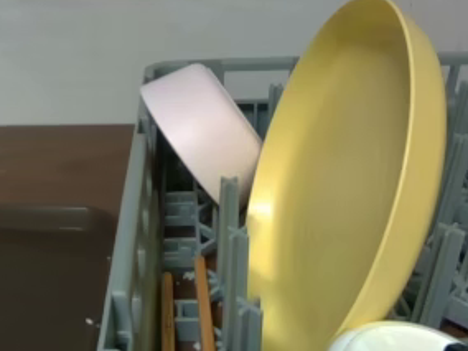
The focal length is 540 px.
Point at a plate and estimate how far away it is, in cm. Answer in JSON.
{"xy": [350, 170], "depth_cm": 29.3}
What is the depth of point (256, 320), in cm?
21.9
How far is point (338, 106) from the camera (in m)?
0.312
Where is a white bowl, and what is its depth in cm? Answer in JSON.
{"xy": [215, 139], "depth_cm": 34.6}
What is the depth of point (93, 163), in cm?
53.3
